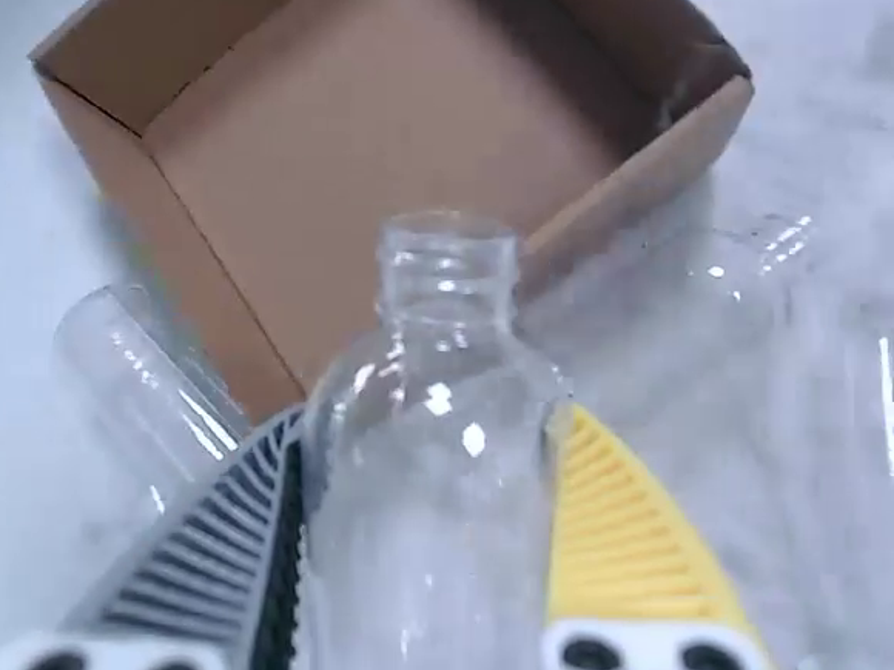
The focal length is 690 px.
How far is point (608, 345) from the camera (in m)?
0.22
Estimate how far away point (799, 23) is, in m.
0.22
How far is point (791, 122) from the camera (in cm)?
21.5
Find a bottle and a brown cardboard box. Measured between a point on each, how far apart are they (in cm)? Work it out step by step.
Bottle: at (429, 442), depth: about 10.0 cm
Brown cardboard box: at (268, 94), depth: about 27.8 cm
Gap across the image: about 11.9 cm
Depth gap = 27.8 - 10.0 = 17.8 cm
Straight-line distance = sqrt(gap across the image^2 + depth gap^2) = sqrt(11.9^2 + 17.8^2) = 21.4 cm
